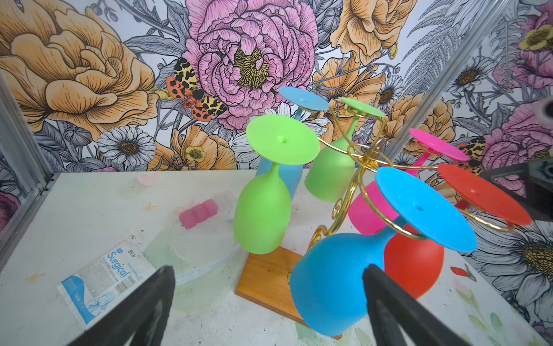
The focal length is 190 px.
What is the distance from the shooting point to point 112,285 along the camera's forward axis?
0.341m

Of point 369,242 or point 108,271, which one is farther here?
point 108,271

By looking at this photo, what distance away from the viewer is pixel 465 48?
0.668 meters

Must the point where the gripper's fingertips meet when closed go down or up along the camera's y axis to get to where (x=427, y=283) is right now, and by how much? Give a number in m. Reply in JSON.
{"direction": "down", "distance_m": 0.084}

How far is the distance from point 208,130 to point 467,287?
0.840m

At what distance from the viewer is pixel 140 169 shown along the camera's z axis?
0.574 metres

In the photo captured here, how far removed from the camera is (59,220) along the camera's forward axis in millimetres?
401

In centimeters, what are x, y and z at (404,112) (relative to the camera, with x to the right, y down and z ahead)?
(55.1, -21.1, 79.8)

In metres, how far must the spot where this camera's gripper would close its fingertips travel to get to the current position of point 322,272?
0.125

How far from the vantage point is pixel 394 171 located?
0.561 feet

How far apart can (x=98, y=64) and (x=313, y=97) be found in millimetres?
443

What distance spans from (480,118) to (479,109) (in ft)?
0.105

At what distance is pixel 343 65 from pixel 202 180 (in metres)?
0.529

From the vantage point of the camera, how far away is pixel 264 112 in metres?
0.588

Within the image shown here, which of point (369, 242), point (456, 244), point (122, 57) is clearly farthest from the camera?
point (122, 57)

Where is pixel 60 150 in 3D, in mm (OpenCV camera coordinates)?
(-516, -38, 475)

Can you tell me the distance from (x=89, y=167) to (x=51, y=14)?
0.328 meters

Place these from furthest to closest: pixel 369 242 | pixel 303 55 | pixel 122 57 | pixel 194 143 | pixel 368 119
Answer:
1. pixel 368 119
2. pixel 194 143
3. pixel 303 55
4. pixel 122 57
5. pixel 369 242

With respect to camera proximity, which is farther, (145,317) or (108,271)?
(108,271)

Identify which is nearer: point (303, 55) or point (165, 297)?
point (165, 297)

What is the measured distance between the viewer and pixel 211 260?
0.422 meters

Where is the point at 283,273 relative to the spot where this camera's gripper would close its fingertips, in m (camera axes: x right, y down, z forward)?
(0.027, 0.163, 0.324)

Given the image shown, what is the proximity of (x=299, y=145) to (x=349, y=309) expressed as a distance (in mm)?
153

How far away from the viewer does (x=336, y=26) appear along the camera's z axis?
508 mm

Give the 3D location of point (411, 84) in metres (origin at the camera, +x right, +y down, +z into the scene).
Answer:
(0.520, -0.287, 0.715)

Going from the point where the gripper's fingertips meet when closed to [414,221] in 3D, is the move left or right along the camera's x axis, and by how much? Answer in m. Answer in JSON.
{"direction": "right", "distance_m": 0.095}

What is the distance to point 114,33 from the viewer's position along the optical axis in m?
0.378
